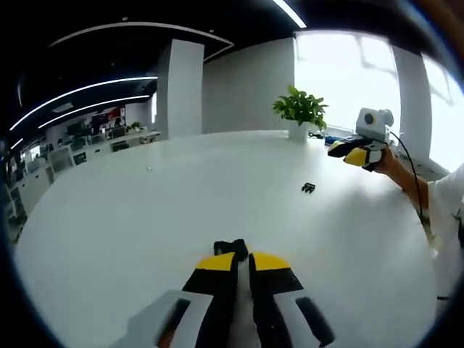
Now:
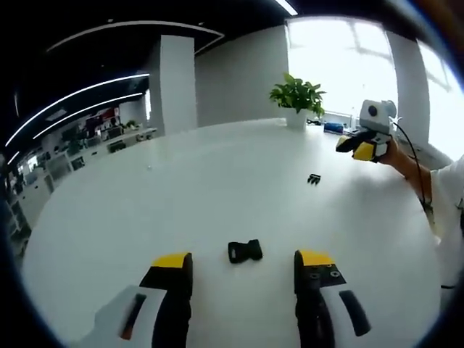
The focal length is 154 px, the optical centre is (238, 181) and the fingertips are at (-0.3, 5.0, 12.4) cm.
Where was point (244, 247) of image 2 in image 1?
[229, 246]
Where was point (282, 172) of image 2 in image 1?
[277, 179]
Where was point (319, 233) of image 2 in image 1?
[308, 241]
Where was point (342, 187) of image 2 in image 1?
[338, 197]
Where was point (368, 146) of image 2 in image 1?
[361, 152]
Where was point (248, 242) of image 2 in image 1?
[233, 241]
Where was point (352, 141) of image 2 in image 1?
[346, 147]
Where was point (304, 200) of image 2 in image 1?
[298, 208]
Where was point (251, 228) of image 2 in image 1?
[240, 229]
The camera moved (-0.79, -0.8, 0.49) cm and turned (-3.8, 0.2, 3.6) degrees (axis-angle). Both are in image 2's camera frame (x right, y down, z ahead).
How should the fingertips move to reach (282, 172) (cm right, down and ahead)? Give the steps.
Match in image 1: (277, 179)
Lens distortion: small
Without the rotation = (277, 179) rotated by (3.8, -0.2, -3.6) degrees = (276, 166)
Shift in x = 276 - 282 = -6 px, too small to triangulate
Depth by eye ≈ 29.4 cm
Right of the camera ≈ 8.6 cm
Down from the camera ≈ -1.9 cm
Offset = (right, down, depth) - fingertips = (8.6, -1.9, 29.4) - (-0.3, 5.0, 12.4) = (8.9, -6.9, 17.0) cm
Between the fingers? no
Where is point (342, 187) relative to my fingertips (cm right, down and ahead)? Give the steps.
Match in image 1: (338, 197)
Lens distortion: too large to triangulate
Depth by eye ≈ 23.0 cm
Right of the camera ≈ 18.6 cm
Down from the camera ≈ 1.0 cm
Offset = (right, down, depth) - fingertips = (18.6, 1.0, 23.0) - (-0.3, 5.0, 12.4) = (18.9, -4.0, 10.6) cm
Between the fingers? no
